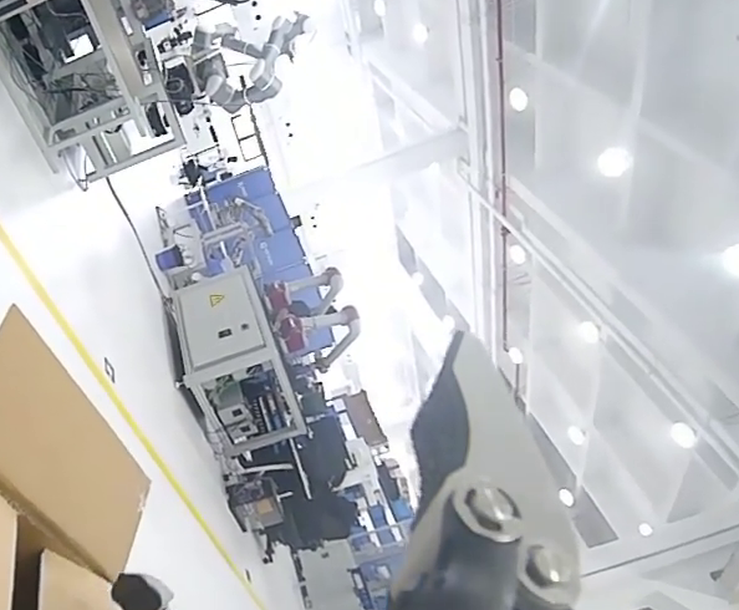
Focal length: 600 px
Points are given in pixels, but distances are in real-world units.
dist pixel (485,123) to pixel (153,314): 11.5 feet
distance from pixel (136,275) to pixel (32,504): 14.2 feet
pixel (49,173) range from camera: 10.5 feet
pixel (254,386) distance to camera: 16.9 feet
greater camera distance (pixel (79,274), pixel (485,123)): Pixel (485,123)
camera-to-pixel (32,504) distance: 1.4 feet
